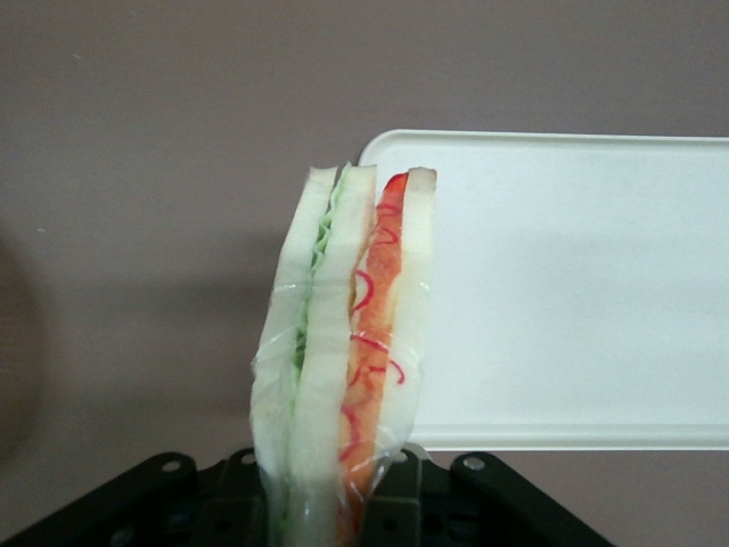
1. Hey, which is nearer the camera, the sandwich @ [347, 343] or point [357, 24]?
the sandwich @ [347, 343]
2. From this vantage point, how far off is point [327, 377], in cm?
~11.7 centimeters
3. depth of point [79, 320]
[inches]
~14.5 inches
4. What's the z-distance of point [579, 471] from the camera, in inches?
~15.5 inches
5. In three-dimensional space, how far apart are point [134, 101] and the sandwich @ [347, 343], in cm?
~33.1 centimeters
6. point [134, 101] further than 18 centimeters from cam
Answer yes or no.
yes
